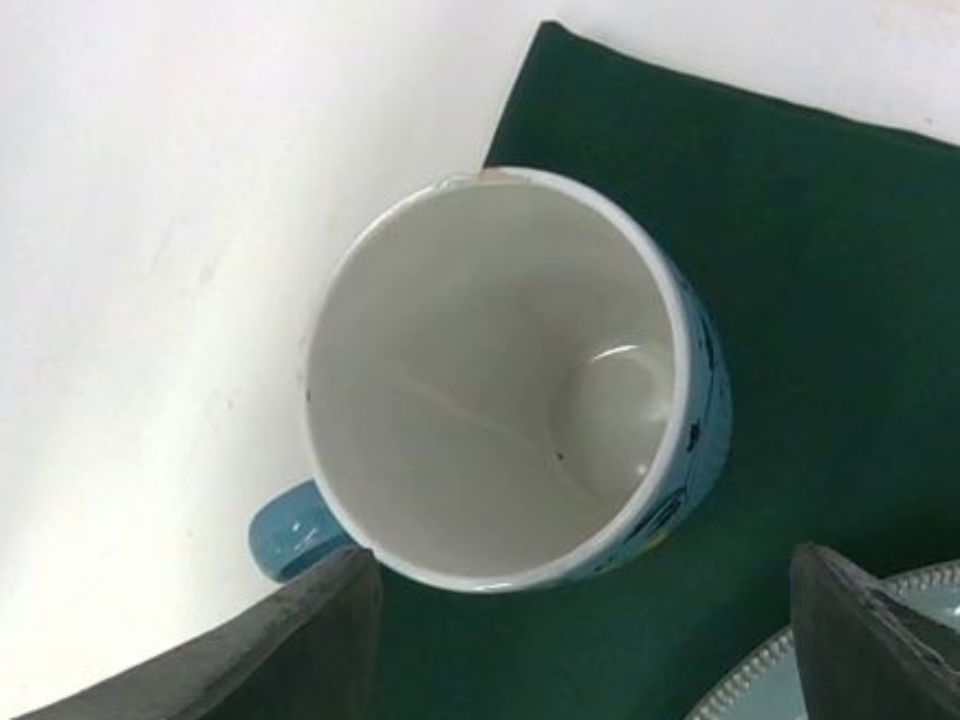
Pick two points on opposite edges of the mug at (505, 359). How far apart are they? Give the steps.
Real size ≈ 8.0 cm
Endpoints: (482, 592), (525, 167)
Apparent size = sqrt((525 - 482)^2 + (592 - 167)^2) = 427 px
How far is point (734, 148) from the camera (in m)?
0.274
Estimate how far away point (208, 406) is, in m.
0.330
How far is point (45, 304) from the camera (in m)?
0.358
